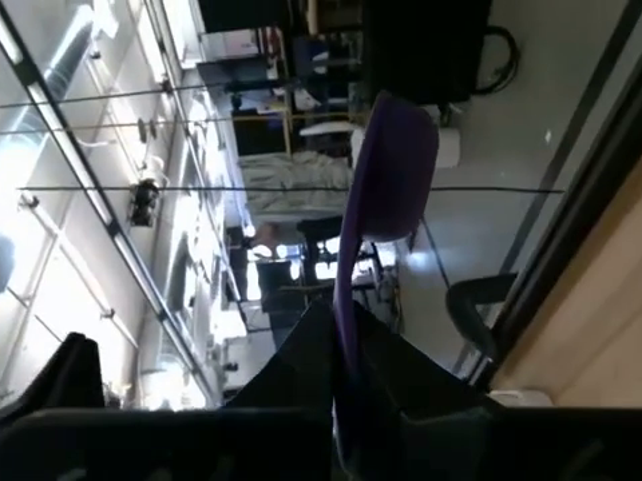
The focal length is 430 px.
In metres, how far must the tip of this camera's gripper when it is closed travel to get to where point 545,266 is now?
0.306

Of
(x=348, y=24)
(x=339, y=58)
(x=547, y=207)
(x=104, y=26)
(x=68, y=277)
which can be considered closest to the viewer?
(x=547, y=207)

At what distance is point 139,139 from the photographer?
13.745ft

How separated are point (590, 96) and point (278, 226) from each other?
11.233 ft

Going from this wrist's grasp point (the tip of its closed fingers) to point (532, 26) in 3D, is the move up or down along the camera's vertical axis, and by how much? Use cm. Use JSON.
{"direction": "up", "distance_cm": 90.6}

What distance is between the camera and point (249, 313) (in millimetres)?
4611

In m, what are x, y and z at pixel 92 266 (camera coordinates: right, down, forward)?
(-1.977, 0.226, 3.622)

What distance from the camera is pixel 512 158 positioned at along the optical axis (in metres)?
2.093

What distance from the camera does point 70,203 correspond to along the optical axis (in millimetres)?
3385

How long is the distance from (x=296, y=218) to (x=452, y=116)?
2.354m

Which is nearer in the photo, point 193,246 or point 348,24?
point 348,24

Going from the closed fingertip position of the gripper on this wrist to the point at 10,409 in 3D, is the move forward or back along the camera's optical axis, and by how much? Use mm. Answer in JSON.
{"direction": "forward", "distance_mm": 176}

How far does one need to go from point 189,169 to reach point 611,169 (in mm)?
4953

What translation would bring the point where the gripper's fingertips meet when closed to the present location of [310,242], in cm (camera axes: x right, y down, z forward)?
(-11.7, 0.2, 444.0)

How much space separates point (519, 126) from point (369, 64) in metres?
0.759

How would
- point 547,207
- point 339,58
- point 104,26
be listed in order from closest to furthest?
point 547,207, point 339,58, point 104,26

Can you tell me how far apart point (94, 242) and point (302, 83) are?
2.297 meters

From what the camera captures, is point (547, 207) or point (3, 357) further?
point (3, 357)

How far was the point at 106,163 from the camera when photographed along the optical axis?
3699mm

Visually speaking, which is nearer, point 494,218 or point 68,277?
point 494,218

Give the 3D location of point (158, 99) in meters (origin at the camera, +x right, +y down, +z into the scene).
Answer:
(-1.748, -1.517, 4.539)

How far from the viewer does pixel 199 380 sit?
174.30 inches

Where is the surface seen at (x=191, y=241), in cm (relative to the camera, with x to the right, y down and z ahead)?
(-143.4, 0.7, 471.8)

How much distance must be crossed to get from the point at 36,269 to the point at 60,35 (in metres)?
1.793

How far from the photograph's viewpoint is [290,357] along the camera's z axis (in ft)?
0.239

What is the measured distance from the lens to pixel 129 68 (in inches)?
161.05

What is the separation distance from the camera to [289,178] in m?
4.999
